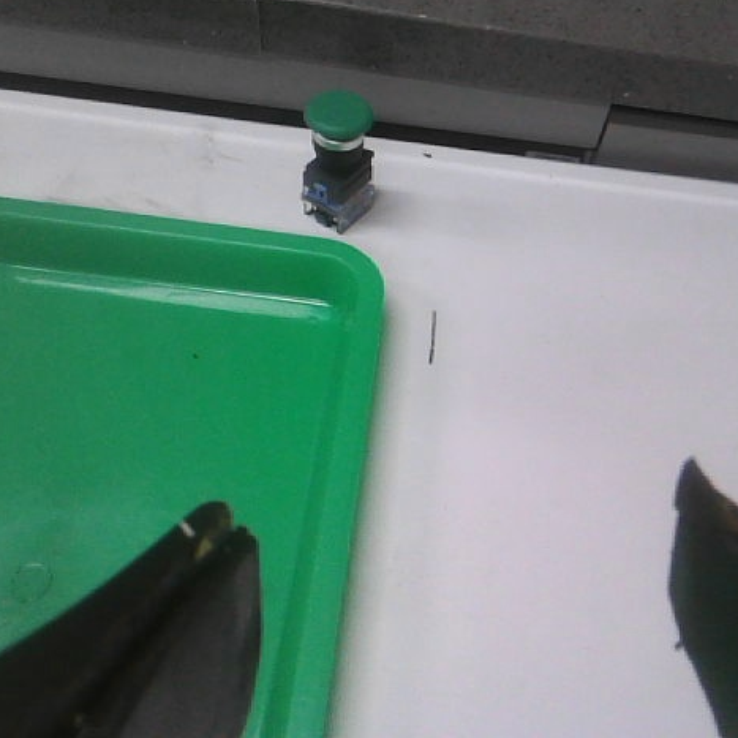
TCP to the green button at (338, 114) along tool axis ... 35 centimetres
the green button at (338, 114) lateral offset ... Left 6 centimetres
